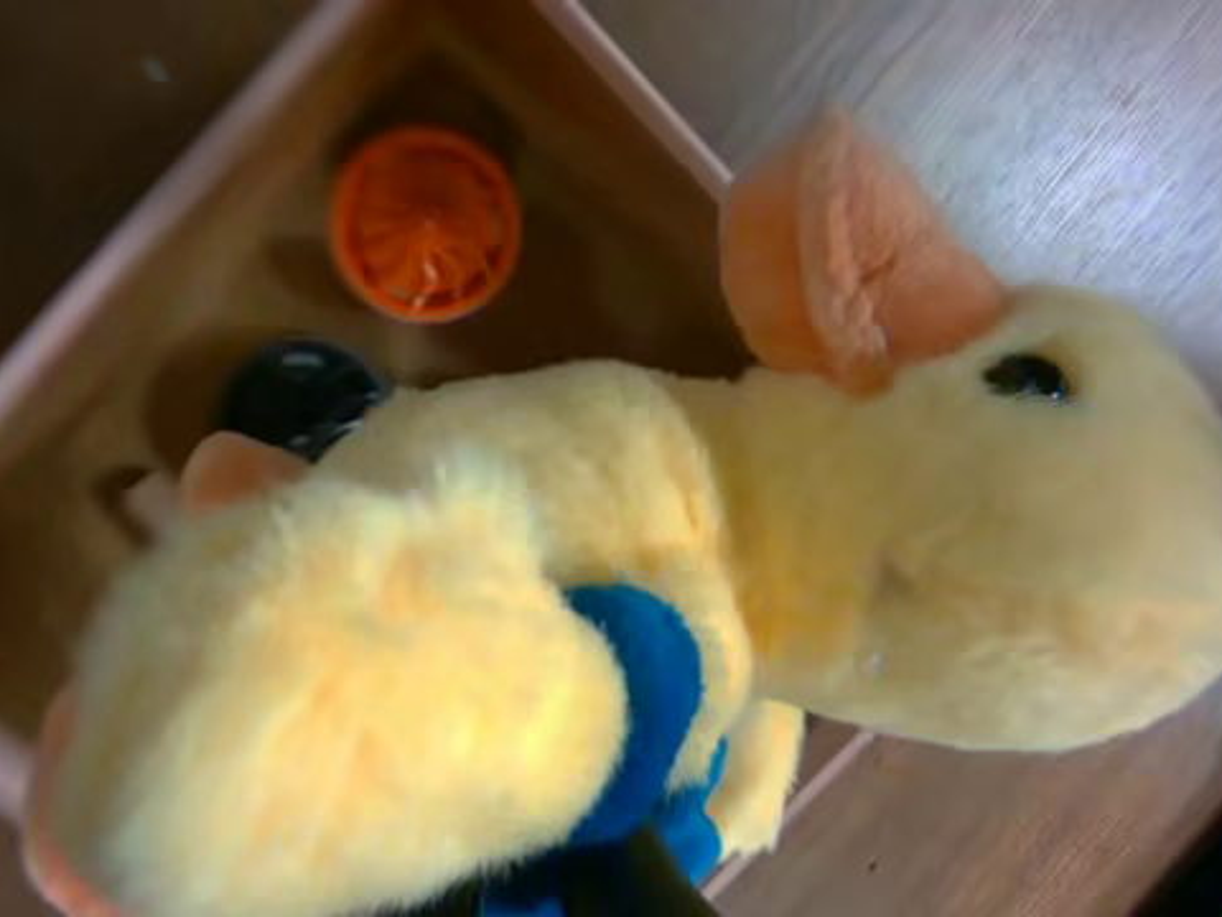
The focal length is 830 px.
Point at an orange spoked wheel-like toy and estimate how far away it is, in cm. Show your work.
Position in the image: (428, 212)
Edge pixels: (426, 128), (426, 322)
Span in the image = 322 - 128 = 194 px
Actual span ≈ 5.1 cm
Distance = focal length × actual span / span in the image = 830 × 5.1 / 194 = 21.8 cm
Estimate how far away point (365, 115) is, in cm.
23.9
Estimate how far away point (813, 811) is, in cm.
31.5
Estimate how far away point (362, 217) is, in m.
0.22
